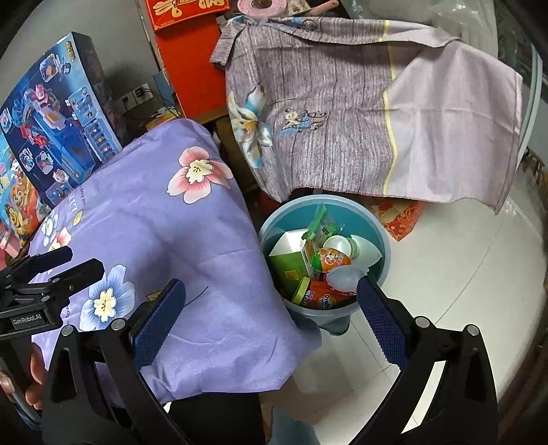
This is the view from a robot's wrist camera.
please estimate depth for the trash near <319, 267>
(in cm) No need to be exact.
34 cm
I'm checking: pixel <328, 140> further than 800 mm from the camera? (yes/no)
no
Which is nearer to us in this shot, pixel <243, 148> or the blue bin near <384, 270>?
the blue bin near <384, 270>
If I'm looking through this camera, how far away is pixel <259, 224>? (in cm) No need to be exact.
92 cm
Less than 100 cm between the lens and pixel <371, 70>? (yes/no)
yes
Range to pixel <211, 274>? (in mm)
263 mm
